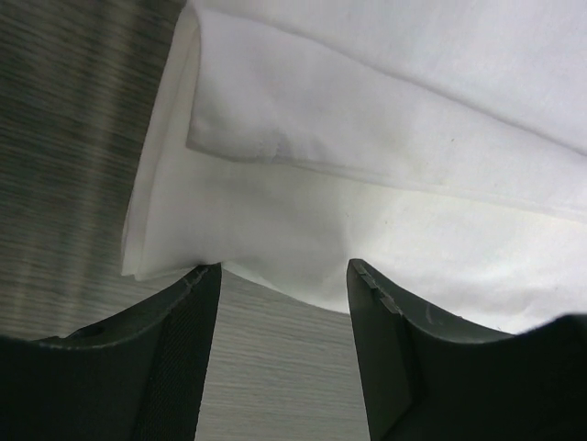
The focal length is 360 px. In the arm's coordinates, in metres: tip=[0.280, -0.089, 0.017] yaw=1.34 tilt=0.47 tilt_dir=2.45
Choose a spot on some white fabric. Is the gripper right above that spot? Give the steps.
White fabric: at (451, 105)
Where the gripper would land: (282, 257)
Error right in the image: about 0.067 m
Error up in the image: about 0.062 m
Image right, in the arm's axes = (cos(yaw), sin(yaw)) = (cos(1.34), sin(1.34)) = (0.229, 0.973)
Image up, in the arm's axes = (-sin(yaw), cos(yaw)) = (-0.973, 0.229)
Move = error right * image right + error up * image up = 0.067 * (0.229, 0.973) + 0.062 * (-0.973, 0.229) = (-0.045, 0.079) m
Target = tip + move = (0.280, -0.089) + (-0.045, 0.079) = (0.235, -0.010) m
Length of the move = sqrt((-0.045)^2 + 0.079^2) = 0.091 m
Lined up (within 0.02 m)? 0.091 >= 0.02, so no
